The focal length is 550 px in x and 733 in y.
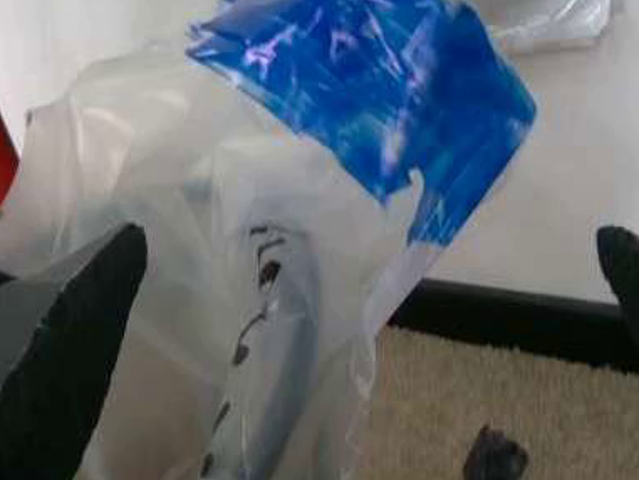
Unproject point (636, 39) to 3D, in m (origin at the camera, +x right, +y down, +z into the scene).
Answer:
(0.215, -0.102, 0.368)

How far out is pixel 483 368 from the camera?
514 millimetres

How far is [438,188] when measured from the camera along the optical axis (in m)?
0.18

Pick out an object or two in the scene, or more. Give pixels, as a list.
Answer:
- garbage bag [269,229]

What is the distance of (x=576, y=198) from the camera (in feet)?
1.43

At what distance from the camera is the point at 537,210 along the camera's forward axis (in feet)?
1.50

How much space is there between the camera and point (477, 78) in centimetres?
17.7

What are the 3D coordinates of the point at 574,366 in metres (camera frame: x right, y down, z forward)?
(0.224, 0.084, 0.480)

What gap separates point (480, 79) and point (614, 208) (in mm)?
302

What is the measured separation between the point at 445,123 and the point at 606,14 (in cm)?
25.9

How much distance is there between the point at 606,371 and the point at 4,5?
0.85 metres

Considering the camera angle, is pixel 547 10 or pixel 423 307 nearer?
pixel 547 10

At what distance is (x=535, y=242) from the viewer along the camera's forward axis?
47.1 cm

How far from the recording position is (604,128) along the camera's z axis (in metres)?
0.40

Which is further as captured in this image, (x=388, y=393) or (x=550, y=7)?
(x=388, y=393)

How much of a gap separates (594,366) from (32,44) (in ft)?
2.57

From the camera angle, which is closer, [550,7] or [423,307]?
[550,7]

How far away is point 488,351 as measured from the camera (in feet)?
1.72
